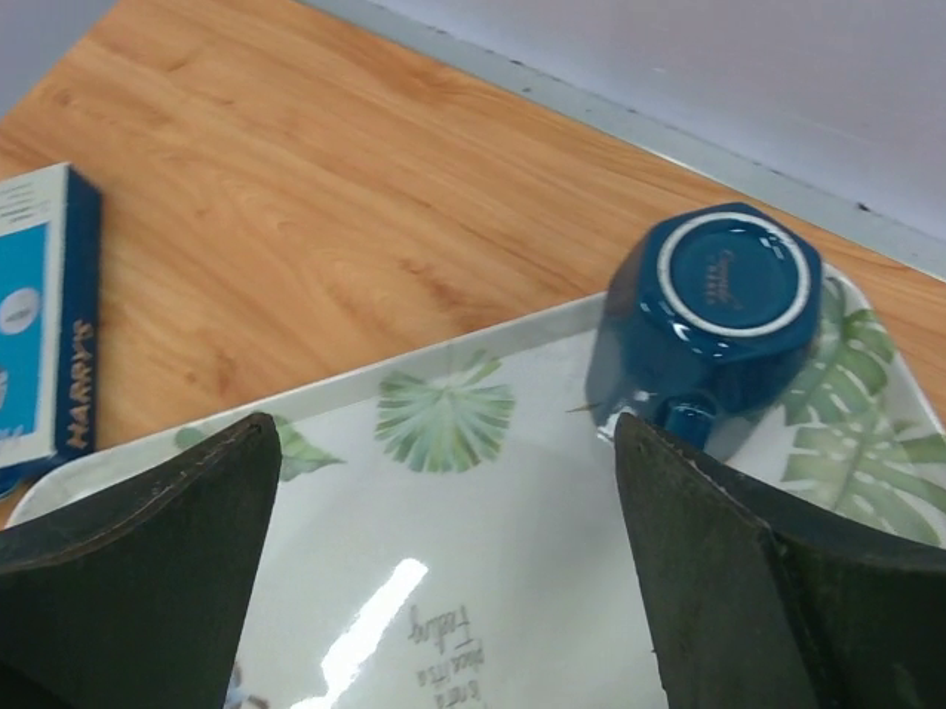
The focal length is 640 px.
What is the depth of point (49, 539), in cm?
7.5
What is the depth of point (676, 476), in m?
0.107
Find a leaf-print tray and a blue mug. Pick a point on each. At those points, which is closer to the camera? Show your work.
Leaf-print tray: at (444, 598), depth ≈ 29.0 cm
Blue mug: at (706, 334), depth ≈ 20.0 cm
Comparison: 20.0 < 29.0
Closer: blue mug
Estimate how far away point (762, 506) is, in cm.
8.7
